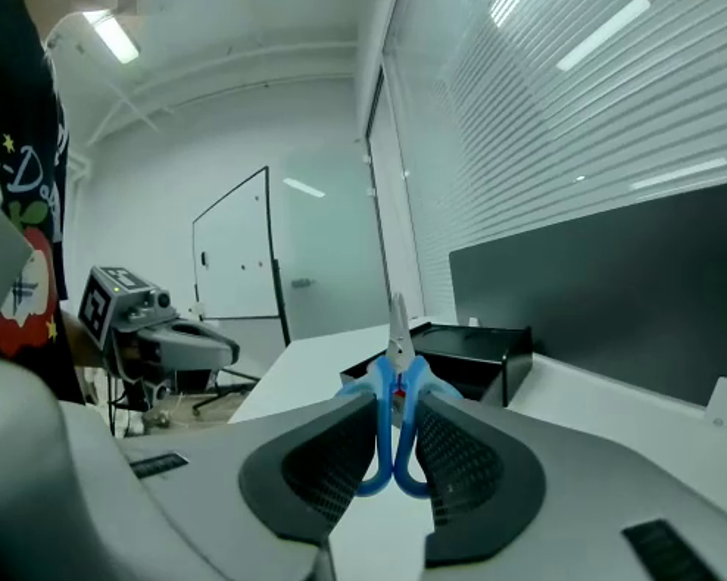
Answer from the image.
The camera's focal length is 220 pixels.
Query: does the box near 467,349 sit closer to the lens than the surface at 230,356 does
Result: nope
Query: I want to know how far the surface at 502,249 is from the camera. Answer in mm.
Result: 401
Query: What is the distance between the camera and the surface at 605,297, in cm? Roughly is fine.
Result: 19
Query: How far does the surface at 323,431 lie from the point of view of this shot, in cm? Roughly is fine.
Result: 7
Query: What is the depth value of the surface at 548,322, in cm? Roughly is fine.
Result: 31
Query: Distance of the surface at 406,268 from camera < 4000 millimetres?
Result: yep
